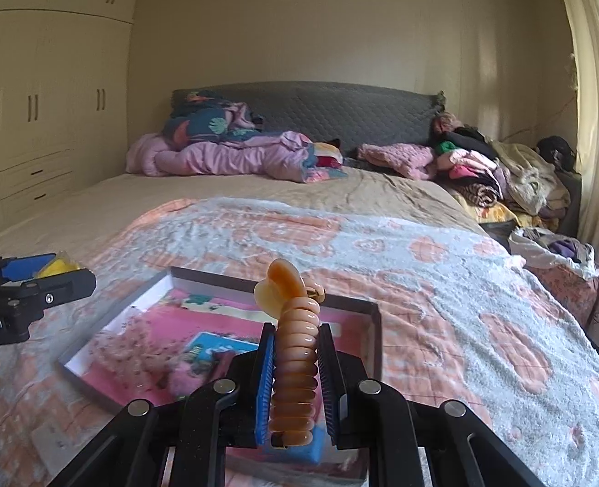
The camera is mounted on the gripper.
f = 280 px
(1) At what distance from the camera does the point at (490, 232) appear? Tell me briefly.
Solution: Maybe 4.2 feet.
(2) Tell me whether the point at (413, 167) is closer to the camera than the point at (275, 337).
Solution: no
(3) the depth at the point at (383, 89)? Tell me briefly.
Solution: It's about 6.0 feet away.
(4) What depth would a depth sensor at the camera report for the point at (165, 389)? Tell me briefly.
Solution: Roughly 0.7 feet.
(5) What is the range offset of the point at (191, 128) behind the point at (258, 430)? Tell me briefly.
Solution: The gap is 4.1 feet.
